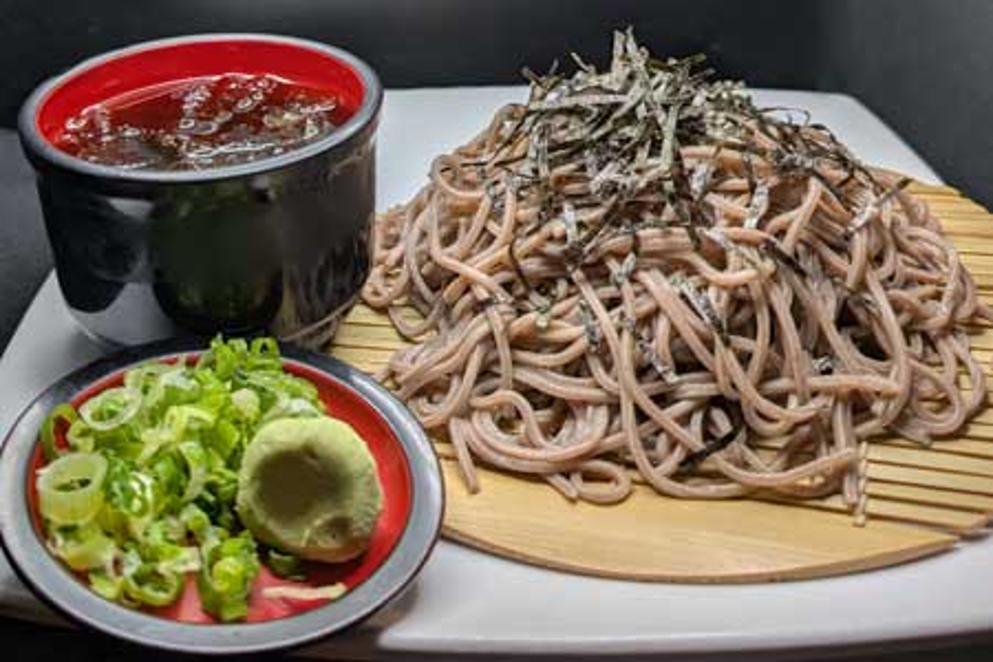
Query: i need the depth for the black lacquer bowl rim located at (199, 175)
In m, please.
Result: 0.401 m
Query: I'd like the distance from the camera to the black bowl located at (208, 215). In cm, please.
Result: 40.7 cm
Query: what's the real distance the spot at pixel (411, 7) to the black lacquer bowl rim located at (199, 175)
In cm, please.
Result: 22.8 cm
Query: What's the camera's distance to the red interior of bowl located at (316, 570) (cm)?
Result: 37.8 cm
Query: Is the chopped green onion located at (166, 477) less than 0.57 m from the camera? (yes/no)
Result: yes
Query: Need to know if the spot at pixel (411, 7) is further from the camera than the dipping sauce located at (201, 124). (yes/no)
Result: yes
